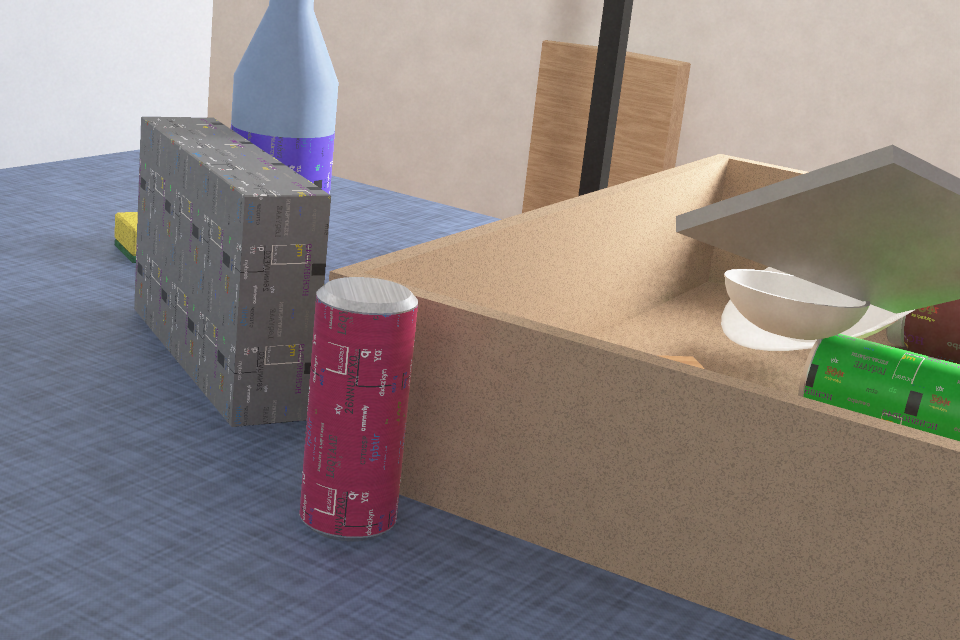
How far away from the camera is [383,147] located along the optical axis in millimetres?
4070

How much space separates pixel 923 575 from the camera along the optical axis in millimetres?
670

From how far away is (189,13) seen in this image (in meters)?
1.631

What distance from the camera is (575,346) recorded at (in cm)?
74.2

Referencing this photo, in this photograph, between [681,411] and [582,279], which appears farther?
[582,279]

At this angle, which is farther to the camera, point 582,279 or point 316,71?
point 582,279

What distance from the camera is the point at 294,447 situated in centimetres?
87.0

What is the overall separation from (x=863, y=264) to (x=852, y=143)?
316.0cm

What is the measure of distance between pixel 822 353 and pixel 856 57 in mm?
3086

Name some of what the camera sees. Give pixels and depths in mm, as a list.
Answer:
- bowl [792,311]: 930 mm
- tray [850,229]: 839 mm

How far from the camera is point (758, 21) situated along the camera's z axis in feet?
12.654

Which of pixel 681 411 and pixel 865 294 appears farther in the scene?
pixel 865 294

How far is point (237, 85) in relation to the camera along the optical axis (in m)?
1.022

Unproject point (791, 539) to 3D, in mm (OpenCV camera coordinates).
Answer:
(153, 108, 701)

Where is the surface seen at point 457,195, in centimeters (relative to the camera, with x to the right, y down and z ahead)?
(-6.5, -35.8, 408.8)

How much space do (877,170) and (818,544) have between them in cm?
20.2

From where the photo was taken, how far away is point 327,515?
2.470 ft

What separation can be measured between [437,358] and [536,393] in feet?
0.208
